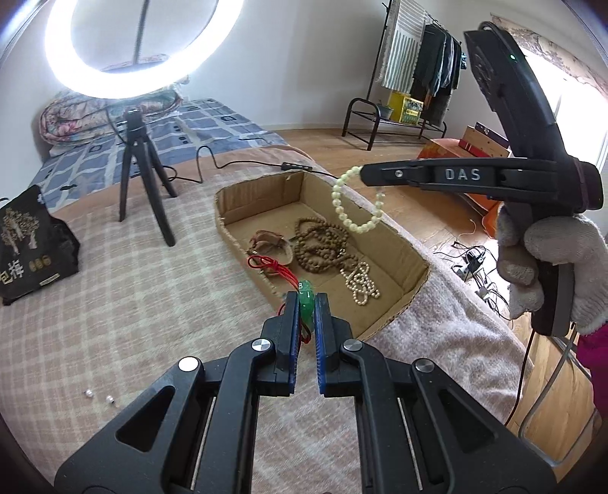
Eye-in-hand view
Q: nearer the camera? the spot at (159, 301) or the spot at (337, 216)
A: The spot at (159, 301)
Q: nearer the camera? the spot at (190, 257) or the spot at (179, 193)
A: The spot at (190, 257)
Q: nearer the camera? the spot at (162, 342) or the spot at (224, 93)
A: The spot at (162, 342)
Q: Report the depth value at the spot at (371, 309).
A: Approximately 26.9 centimetres
